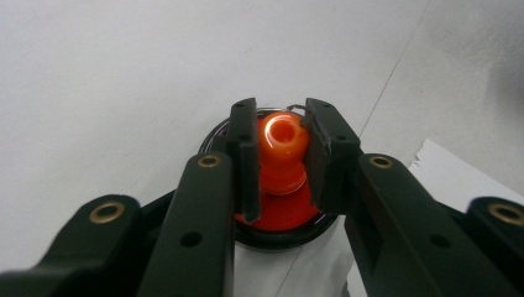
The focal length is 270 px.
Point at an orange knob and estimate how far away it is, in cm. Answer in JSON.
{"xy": [282, 136], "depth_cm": 10.3}
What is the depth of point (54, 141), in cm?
13.3
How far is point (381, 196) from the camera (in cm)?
6.1
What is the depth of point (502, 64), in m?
0.18
